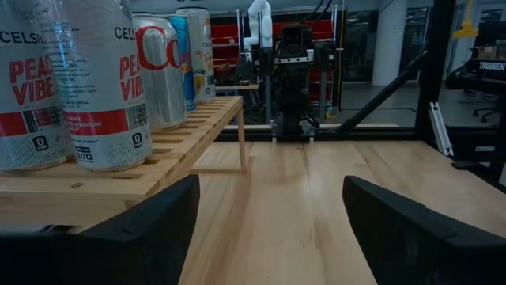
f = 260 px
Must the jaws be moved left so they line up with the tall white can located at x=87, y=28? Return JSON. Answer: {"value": true}
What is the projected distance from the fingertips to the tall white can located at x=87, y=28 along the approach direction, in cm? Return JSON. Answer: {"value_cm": 8.2}
